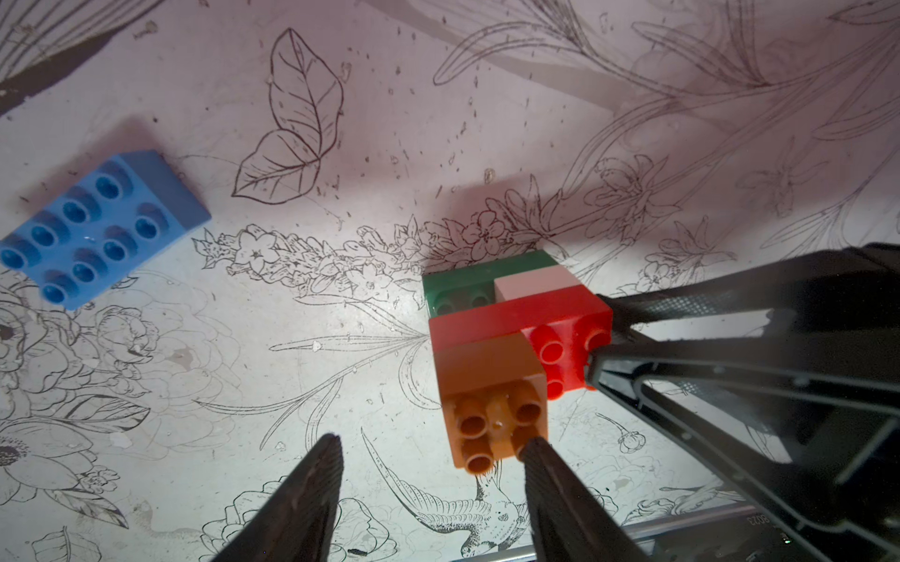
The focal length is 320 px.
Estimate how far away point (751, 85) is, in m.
0.14
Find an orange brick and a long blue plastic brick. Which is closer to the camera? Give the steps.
Orange brick: at (492, 379), depth ≈ 9.3 cm
Long blue plastic brick: at (129, 209), depth ≈ 11.7 cm
Depths: 9.3 < 11.7
Closer: orange brick
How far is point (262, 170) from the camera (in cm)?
13.4
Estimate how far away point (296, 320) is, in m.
0.16
